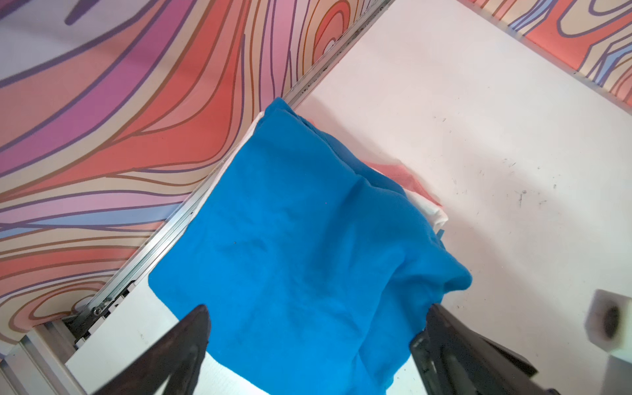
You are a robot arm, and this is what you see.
**Depth to the blue shirt at (290, 222), please. Use m. Round it.**
It's 0.21 metres away.

**What depth does the camera see the point at (203, 159) at? Use m. Round it.**
The camera is 0.31 metres from the point at (203, 159).

**Which of the two, the point at (412, 308) or the point at (191, 205), is further from the camera?**
My answer is the point at (191, 205).

**Judge whether the point at (77, 364) lies more than 0.1 metres away from the camera.**
yes

**I need the depth offset of the point at (462, 174) relative to the point at (295, 163), please. Use m. Round it.**
Around 0.09 metres, I think.

**How far apart, point to point, are the blue shirt at (290, 222) and the point at (412, 308)? Use m. Round it.**
0.13 metres

**What distance separates the point at (389, 91) from the camera? Use m. Round it.**
Close to 0.32 metres.

**how far away is the point at (203, 159) from the point at (389, 91)
Use m. Round it.**
They're about 0.28 metres apart.

